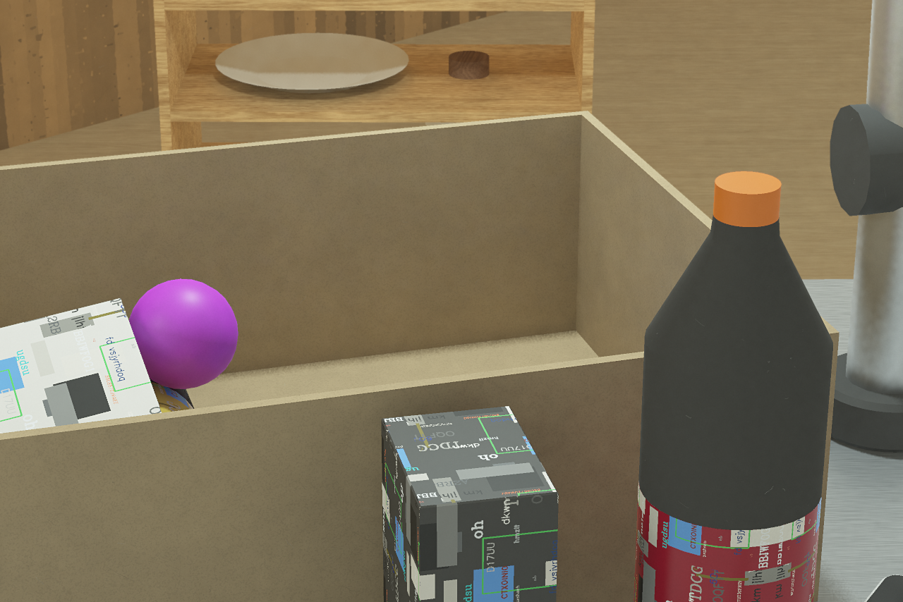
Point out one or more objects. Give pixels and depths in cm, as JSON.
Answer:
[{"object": "bottle", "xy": [734, 416], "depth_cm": 96.9}]

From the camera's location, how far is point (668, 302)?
99.4cm

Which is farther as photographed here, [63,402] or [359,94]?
[359,94]

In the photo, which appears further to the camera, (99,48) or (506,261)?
(99,48)

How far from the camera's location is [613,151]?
145.1 centimetres

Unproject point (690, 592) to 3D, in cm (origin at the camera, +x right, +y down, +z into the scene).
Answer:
(11.3, 13.8, 101.1)

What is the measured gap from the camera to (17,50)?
4157 mm

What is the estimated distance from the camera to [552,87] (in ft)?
8.82

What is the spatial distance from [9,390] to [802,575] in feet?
1.54

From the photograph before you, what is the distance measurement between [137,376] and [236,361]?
0.926 ft

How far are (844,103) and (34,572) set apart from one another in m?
3.60

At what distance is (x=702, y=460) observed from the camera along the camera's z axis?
0.98m

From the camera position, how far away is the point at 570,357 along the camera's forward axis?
1.53 meters

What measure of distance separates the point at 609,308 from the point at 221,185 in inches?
11.17

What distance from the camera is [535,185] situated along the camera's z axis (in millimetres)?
1516

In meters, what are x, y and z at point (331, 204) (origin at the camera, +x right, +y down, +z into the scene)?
(-0.083, -0.067, 1.476)

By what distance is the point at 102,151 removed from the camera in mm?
4192
